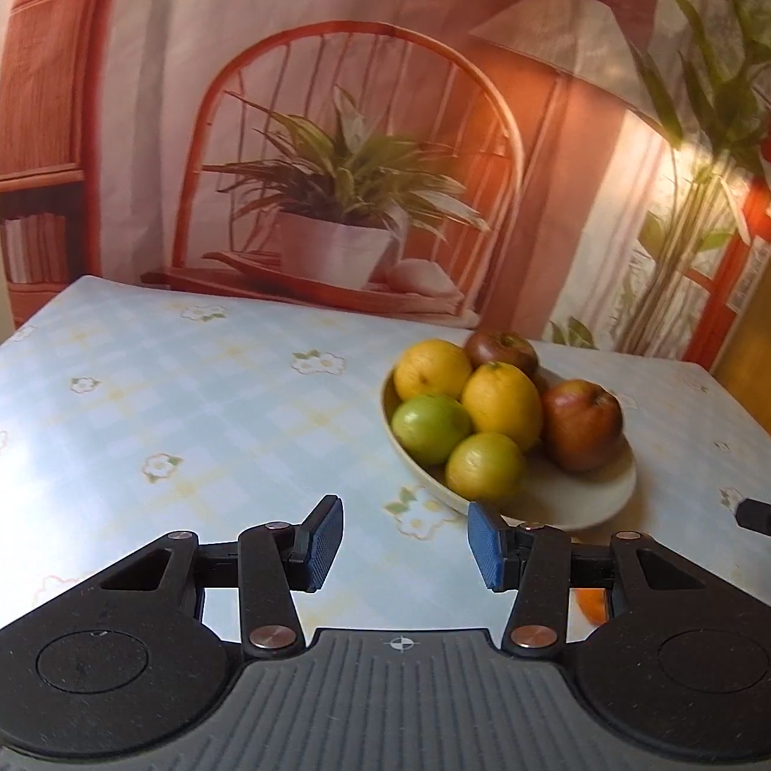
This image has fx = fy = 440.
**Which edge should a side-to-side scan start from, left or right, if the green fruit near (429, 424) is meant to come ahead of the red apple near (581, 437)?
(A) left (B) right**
(A)

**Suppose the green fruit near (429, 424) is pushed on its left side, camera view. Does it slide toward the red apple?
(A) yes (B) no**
(A)

